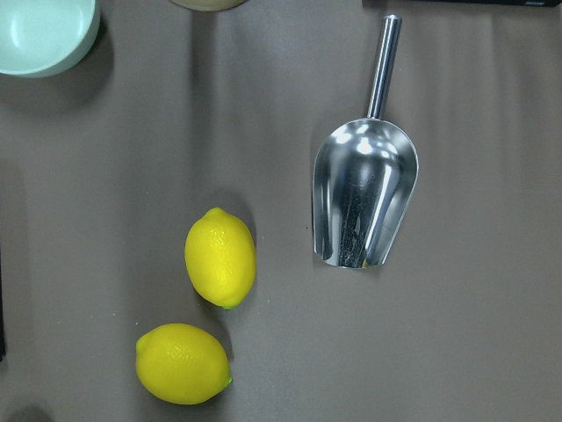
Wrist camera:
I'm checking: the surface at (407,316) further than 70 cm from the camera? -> nope
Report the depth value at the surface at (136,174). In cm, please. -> roughly 41.1 cm
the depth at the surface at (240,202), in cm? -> roughly 41.4 cm
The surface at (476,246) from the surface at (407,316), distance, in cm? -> roughly 10.2 cm
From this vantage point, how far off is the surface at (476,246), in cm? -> roughly 42.0 cm
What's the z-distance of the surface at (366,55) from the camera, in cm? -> roughly 41.9 cm
